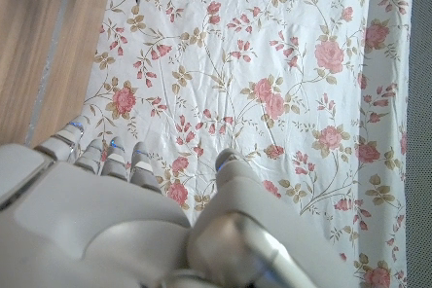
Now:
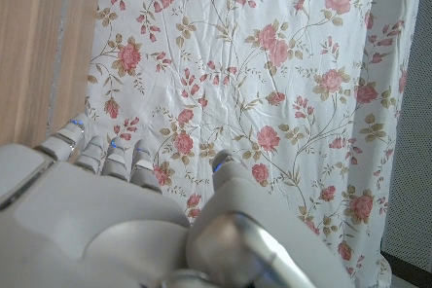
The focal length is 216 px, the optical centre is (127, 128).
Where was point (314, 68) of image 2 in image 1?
[312, 123]
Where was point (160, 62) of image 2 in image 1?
[155, 107]
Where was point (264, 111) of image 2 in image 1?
[262, 164]
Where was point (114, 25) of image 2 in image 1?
[111, 69]
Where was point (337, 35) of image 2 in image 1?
[332, 93]
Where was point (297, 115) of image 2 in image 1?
[297, 170]
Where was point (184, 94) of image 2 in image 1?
[179, 141]
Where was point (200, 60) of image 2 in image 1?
[196, 108]
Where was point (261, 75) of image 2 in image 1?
[258, 127]
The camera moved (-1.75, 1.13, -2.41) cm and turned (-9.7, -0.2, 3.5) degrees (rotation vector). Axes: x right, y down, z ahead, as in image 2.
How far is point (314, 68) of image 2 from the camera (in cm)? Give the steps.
Match in image 1: (312, 123)
Lens distortion: small, but non-square pixels can throw off triangulation
Depth by eye ~ 56.5 cm
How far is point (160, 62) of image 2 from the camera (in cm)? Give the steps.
Match in image 1: (155, 107)
Lens distortion: small, but non-square pixels can throw off triangulation
Depth by eye ~ 54.2 cm
